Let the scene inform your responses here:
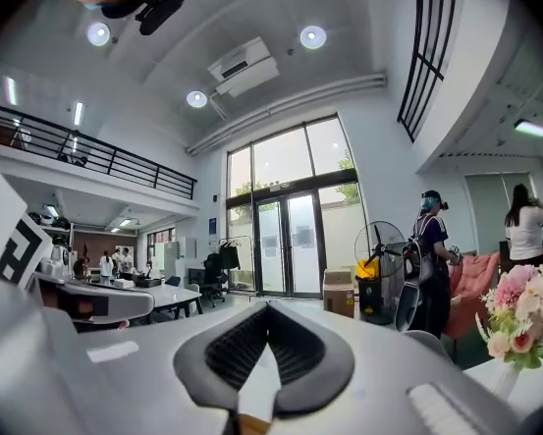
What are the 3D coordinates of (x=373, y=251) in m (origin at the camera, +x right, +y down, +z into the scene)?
(1.476, 0.477, 1.865)

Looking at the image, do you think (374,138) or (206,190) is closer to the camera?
(374,138)

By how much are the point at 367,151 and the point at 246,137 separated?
3.308 metres

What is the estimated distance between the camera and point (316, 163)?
135.92 inches

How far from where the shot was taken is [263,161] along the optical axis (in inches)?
163.24

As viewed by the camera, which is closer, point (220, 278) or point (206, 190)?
point (220, 278)

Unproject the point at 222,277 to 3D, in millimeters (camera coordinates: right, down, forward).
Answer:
(-1158, 1408, 3219)

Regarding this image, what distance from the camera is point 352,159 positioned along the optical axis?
9.704 ft

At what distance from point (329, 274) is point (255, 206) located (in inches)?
97.13

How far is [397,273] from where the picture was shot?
1859mm

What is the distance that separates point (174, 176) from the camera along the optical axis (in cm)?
404.9

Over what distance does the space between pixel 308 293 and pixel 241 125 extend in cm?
478.6

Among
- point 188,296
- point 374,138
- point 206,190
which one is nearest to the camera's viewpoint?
point 188,296

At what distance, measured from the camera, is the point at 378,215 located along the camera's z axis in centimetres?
244.5

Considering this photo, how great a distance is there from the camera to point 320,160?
3.427 m

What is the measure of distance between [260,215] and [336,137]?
2.777m

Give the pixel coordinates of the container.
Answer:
(254, 429)

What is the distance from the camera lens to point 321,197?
3.289 metres
